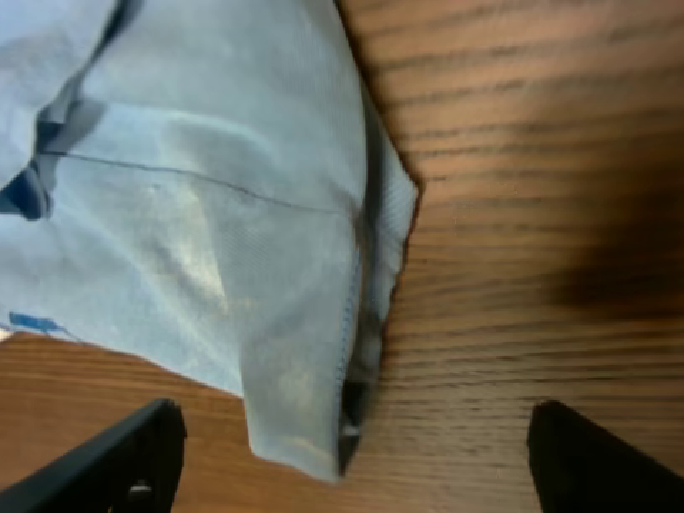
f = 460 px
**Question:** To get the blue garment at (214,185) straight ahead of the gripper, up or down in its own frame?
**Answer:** Up.

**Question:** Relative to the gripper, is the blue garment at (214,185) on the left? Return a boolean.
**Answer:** true

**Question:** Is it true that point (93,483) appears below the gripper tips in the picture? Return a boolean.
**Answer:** True.

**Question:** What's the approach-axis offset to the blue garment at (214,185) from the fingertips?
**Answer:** 5.3 cm forward.

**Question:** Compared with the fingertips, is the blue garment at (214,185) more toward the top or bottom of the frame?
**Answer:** Top.

